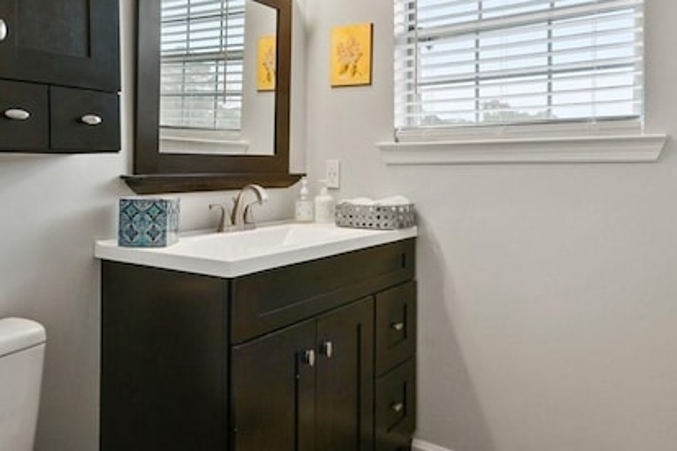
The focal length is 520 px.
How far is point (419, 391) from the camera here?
2153 millimetres

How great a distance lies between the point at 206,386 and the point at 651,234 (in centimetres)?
141

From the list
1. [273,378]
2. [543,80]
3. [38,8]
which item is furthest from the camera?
[543,80]

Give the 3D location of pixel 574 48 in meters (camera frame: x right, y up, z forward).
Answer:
(0.82, 0.61, 1.68)

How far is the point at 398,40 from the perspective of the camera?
208 centimetres

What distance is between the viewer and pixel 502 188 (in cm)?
186

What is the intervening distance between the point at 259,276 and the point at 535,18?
4.27ft

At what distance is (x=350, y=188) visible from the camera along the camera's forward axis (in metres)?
2.27

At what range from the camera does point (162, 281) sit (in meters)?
1.51

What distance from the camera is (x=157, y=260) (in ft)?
4.92

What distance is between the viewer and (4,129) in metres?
1.24

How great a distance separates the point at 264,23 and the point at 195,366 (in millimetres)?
1400

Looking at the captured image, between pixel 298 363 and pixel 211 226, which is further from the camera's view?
pixel 211 226

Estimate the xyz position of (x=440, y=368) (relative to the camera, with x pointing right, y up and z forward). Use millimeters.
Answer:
(412, -565, 2084)

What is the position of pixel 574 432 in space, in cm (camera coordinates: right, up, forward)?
(83, -72, 180)

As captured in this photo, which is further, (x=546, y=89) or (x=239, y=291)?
(x=546, y=89)

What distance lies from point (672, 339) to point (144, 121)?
6.08ft

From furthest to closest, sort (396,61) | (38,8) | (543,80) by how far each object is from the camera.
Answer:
(396,61) → (543,80) → (38,8)

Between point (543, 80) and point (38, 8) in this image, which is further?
point (543, 80)

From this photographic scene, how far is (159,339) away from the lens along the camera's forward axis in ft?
5.01

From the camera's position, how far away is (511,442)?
6.37 ft

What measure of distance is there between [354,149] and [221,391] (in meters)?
1.20

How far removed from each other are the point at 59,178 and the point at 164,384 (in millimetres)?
664
